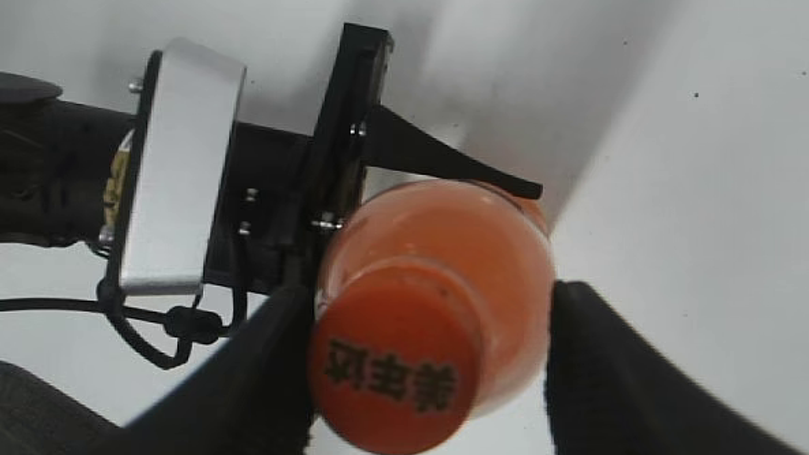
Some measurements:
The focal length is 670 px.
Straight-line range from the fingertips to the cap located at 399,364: 1.8 centimeters.
